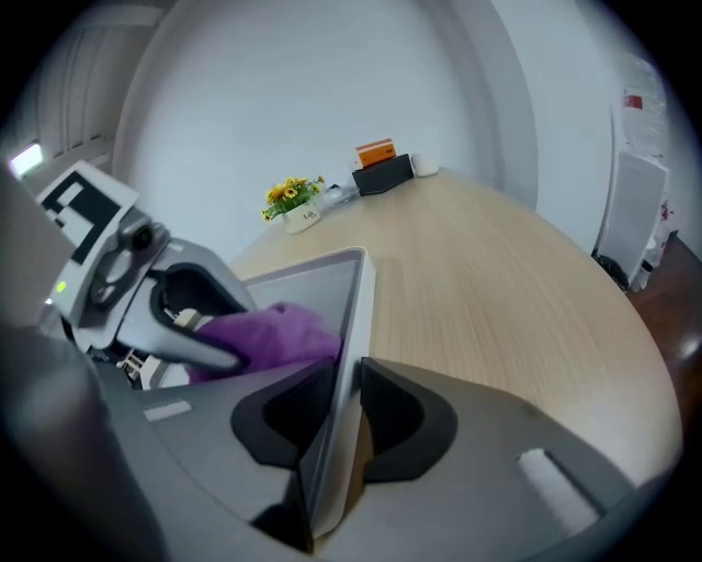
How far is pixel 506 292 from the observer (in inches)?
4.58

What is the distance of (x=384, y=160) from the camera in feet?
1.66

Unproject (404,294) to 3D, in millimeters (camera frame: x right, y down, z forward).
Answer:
(54, 18, 166)

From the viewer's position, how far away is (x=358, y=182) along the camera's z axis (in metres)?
0.56

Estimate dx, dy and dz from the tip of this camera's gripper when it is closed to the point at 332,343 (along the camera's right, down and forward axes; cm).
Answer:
(-0.7, -0.6, 0.8)

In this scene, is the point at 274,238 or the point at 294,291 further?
the point at 274,238

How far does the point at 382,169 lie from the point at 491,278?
50.8 centimetres

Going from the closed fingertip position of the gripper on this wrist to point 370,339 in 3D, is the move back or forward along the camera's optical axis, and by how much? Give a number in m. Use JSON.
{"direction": "forward", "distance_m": 0.034}

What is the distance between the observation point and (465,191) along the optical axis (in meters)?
0.31

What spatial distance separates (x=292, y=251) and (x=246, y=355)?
1.082 ft

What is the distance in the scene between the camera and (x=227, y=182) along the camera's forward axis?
2.634 ft

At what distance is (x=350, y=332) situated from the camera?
11.5 centimetres

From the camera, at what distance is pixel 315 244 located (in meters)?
0.38

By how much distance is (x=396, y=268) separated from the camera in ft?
0.67

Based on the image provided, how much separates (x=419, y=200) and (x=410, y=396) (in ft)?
1.33

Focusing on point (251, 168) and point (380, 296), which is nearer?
point (380, 296)

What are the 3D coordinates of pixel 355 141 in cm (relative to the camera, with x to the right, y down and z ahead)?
(1.8, -60.1, 60.6)

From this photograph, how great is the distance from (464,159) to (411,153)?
0.24 m

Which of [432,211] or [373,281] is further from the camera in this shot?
[432,211]

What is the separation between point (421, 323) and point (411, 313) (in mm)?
14

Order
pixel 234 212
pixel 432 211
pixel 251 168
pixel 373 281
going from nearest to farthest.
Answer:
pixel 373 281 < pixel 432 211 < pixel 251 168 < pixel 234 212

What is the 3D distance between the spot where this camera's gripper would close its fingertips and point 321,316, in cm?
6.1

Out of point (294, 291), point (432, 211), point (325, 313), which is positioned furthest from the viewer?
point (432, 211)

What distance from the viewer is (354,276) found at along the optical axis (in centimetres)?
18.9

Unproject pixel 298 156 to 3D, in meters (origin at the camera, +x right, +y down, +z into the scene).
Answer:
(-0.258, -0.593, 0.683)

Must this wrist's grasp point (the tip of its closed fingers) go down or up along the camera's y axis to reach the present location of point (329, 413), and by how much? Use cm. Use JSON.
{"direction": "down", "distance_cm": 3.6}

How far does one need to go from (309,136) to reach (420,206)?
0.67 m
